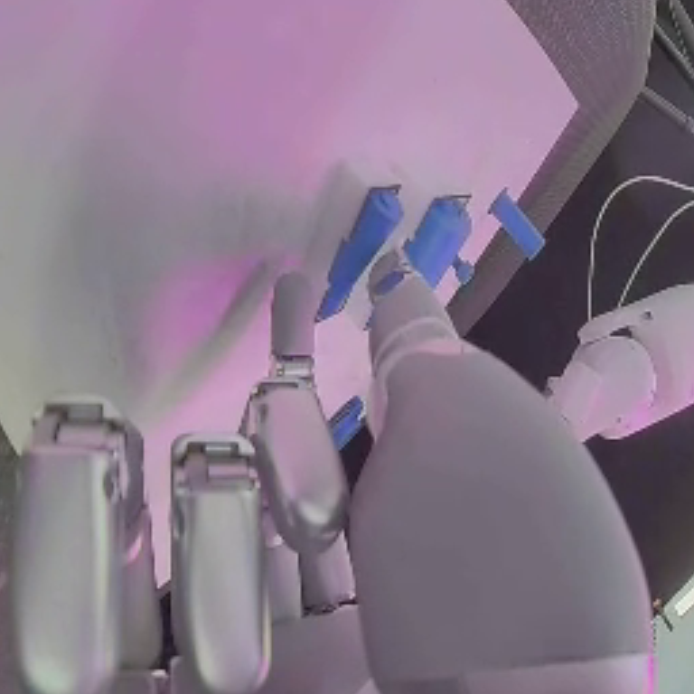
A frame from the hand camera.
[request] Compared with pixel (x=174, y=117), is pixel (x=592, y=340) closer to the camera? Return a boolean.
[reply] False
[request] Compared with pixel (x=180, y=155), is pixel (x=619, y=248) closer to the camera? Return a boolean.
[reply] False
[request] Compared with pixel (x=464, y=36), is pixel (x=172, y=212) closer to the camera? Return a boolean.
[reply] True
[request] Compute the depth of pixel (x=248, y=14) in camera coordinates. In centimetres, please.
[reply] 6.4 cm.
